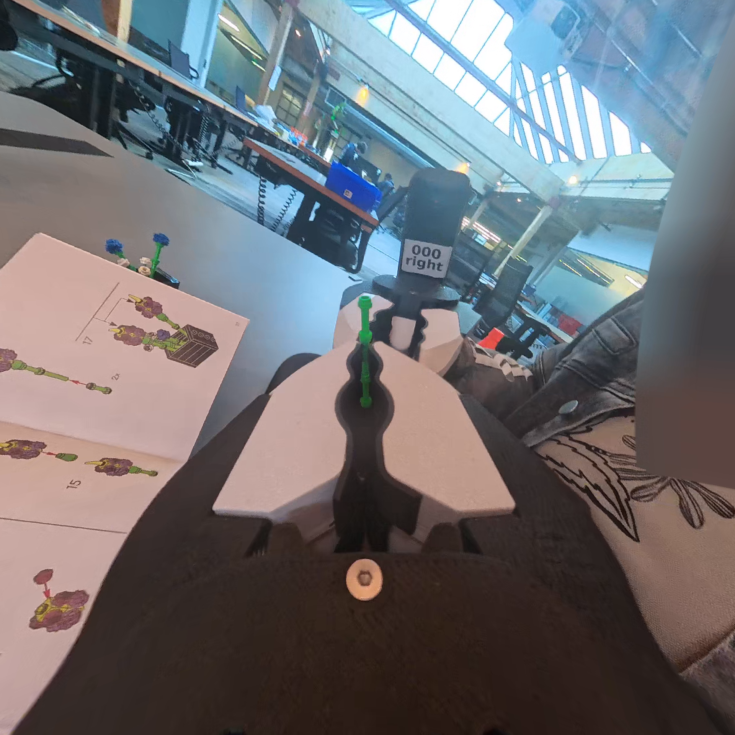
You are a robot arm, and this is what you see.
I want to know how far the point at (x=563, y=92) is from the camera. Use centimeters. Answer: Close to 474.5cm.
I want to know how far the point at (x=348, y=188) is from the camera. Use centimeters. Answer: Close to 162.7cm.
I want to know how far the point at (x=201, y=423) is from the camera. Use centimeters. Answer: Close to 18.3cm.
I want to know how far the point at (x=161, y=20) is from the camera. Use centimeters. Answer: Close to 427.4cm.
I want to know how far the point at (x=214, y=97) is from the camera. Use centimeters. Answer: Close to 336.2cm.
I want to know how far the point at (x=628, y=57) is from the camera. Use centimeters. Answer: Close to 295.7cm.
